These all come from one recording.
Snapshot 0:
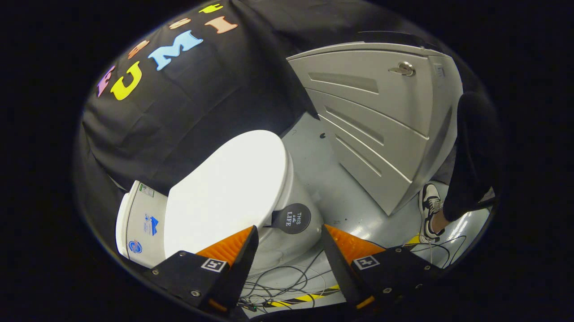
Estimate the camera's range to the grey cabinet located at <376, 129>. 23 centimetres
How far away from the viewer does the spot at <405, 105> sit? 12 centimetres
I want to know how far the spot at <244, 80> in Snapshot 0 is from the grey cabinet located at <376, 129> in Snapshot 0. 94 centimetres
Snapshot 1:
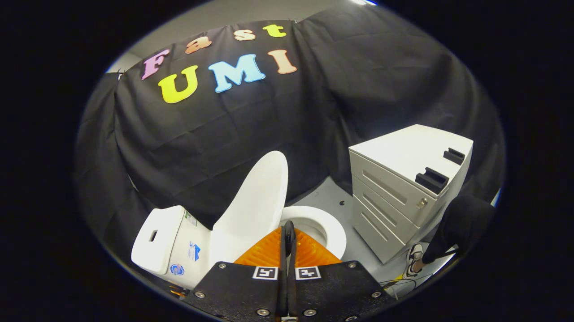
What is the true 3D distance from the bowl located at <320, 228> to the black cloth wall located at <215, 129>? 91 centimetres
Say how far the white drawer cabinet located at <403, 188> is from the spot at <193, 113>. 118 centimetres
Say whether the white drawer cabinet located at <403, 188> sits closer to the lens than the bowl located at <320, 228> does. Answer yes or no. Yes
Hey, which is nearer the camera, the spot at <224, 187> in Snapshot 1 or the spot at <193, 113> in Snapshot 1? The spot at <193, 113> in Snapshot 1
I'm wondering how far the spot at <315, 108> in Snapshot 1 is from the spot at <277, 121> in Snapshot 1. 38 centimetres
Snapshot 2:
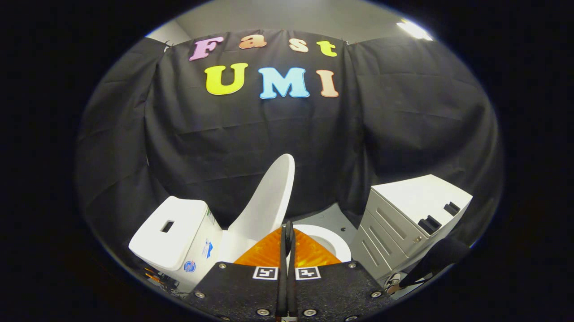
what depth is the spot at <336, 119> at 116 centimetres
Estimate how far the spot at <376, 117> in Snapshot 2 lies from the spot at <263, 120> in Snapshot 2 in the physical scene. 89 centimetres
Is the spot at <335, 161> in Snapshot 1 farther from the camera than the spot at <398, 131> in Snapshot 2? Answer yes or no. Yes
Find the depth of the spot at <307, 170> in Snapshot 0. 82 centimetres
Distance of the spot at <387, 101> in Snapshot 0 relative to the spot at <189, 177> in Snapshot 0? 54 centimetres
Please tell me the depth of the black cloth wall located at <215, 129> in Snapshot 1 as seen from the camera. 87 centimetres
